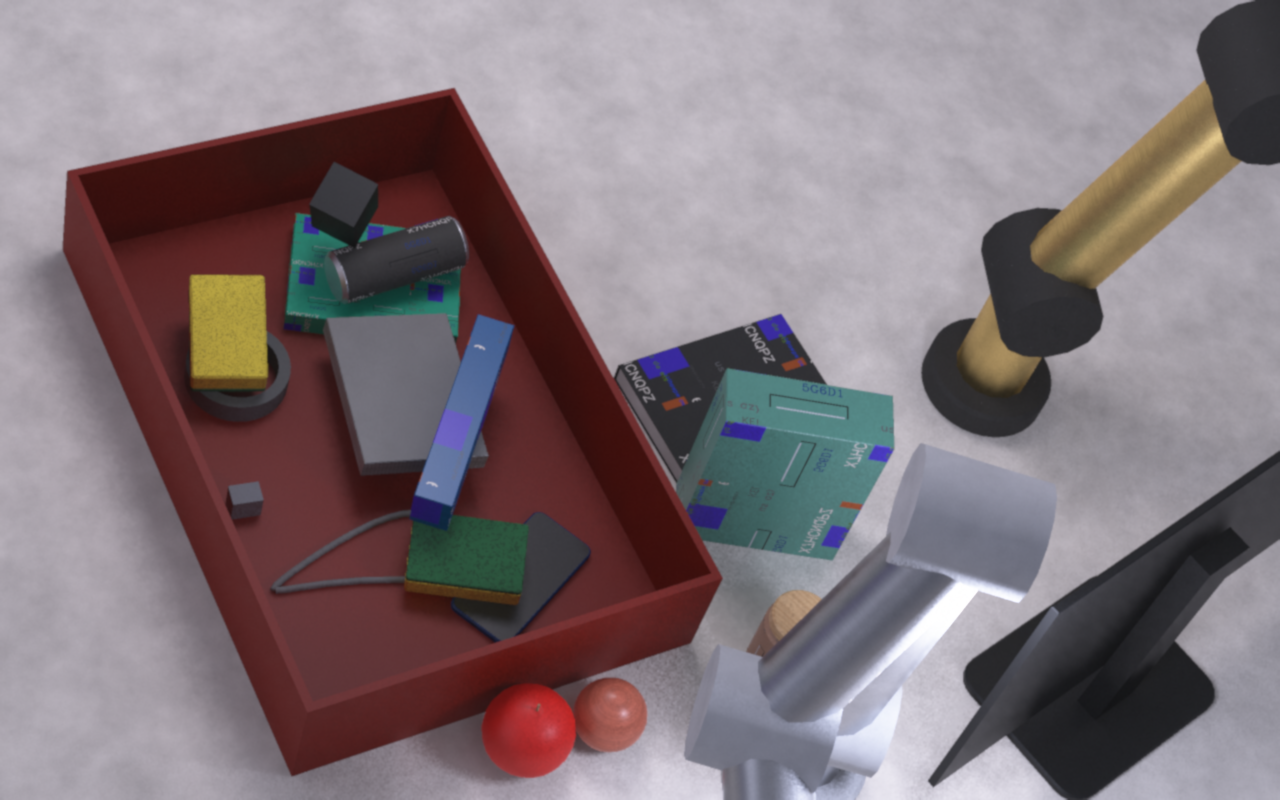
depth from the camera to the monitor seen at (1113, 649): 2.27 meters
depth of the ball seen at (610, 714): 2.17 meters
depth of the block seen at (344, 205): 2.32 meters
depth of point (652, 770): 2.22 meters
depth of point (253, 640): 2.13 meters
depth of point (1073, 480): 2.52 meters
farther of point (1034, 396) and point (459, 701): Point (1034, 396)
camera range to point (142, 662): 2.17 meters
